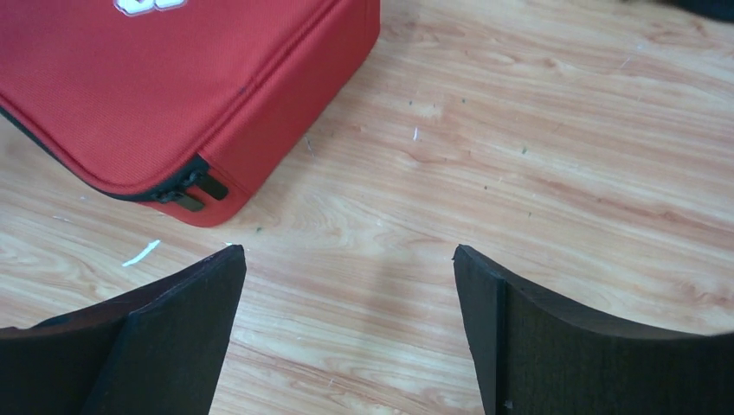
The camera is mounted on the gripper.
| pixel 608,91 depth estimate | 0.32 m |
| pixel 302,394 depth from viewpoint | 0.27 m |
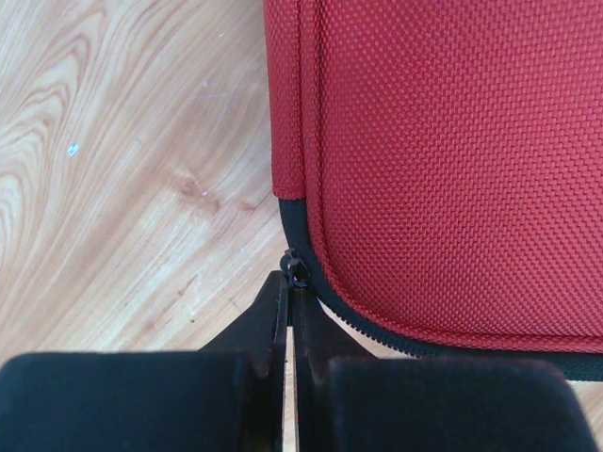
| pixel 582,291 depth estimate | 0.11 m |
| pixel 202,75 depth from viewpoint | 0.21 m |
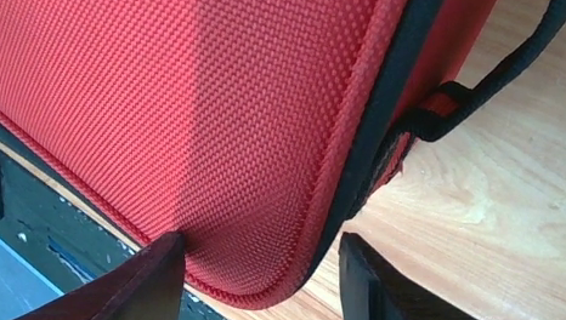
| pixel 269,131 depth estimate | 0.12 m |
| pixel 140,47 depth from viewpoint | 0.13 m |
